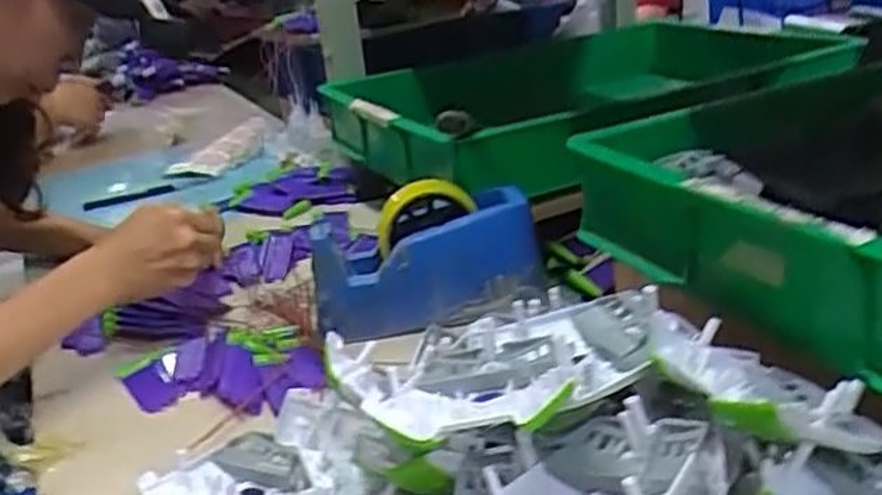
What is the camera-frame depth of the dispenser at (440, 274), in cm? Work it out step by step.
Edge pixels: (315, 288), (538, 242)
Actual span across the line of sight: about 19.8 cm
Span in pixels = sqrt((538 - 315)^2 + (288 - 242)^2) = 228 px
Focal length: about 800 px
Depth = focal length * actual span / span in pixels = 800 * 19.8 / 228 = 69.5 cm
